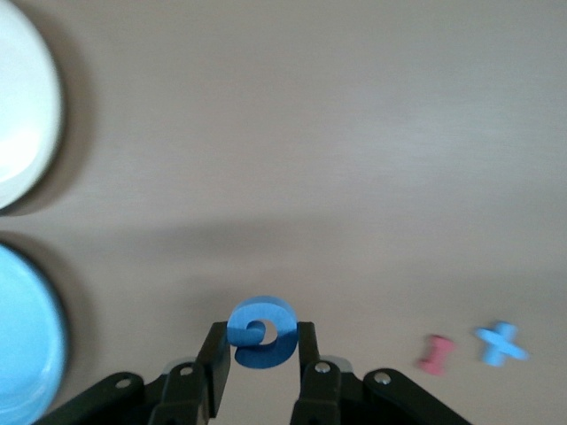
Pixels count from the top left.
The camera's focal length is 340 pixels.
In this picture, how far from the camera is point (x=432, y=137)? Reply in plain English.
The distance between the lens and point (x=432, y=137) is 27.9 cm.
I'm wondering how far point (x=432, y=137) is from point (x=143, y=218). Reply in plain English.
The actual distance between point (x=143, y=218) and point (x=432, y=137) is close to 26.0 cm.
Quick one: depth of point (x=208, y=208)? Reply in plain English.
The camera is separated from point (x=208, y=208) by 30.2 cm.
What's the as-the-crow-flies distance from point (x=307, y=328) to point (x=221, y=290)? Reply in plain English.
Point (x=221, y=290) lies at a distance from point (x=307, y=328) of about 17.2 cm.
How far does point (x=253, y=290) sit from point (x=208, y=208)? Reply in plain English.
Taking depth into account, point (x=208, y=208) and point (x=253, y=290) are 8.3 cm apart.
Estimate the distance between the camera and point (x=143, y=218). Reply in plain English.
Judging by eye, point (x=143, y=218) is 30.9 cm from the camera.
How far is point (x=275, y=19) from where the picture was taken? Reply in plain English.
The distance from the camera to point (x=275, y=19) comes out to 28.3 cm.
